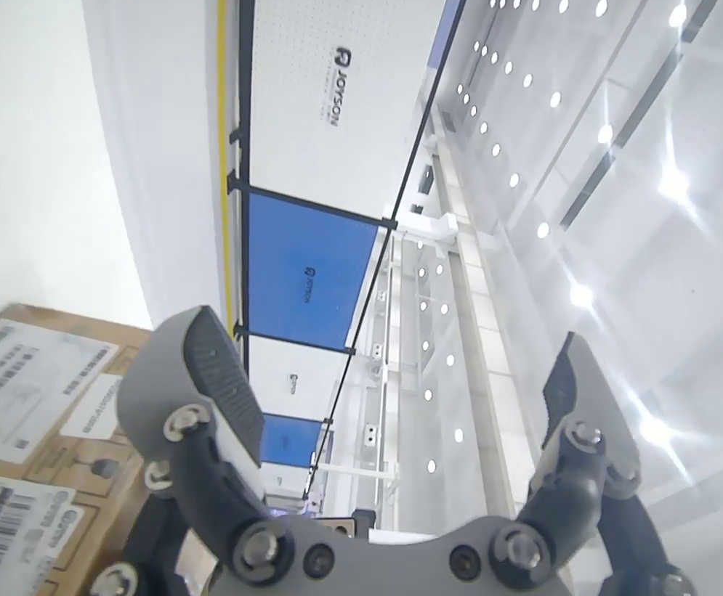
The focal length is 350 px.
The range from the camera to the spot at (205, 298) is 245.1 cm.
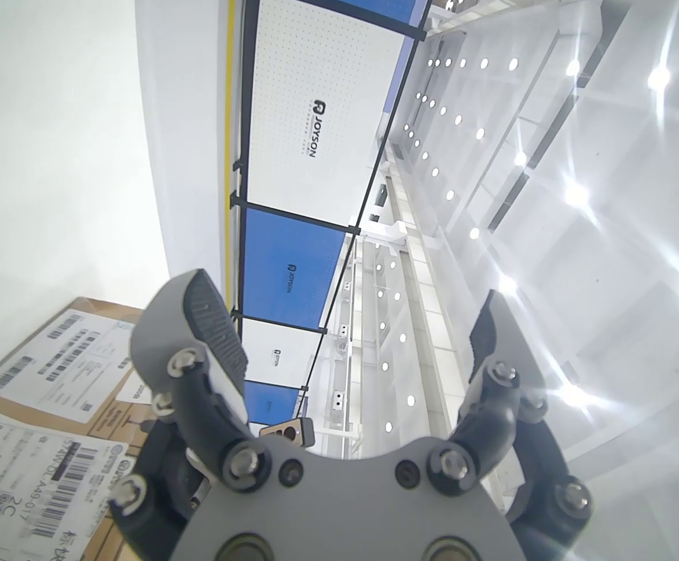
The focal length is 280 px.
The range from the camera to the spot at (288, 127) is 206.1 cm.
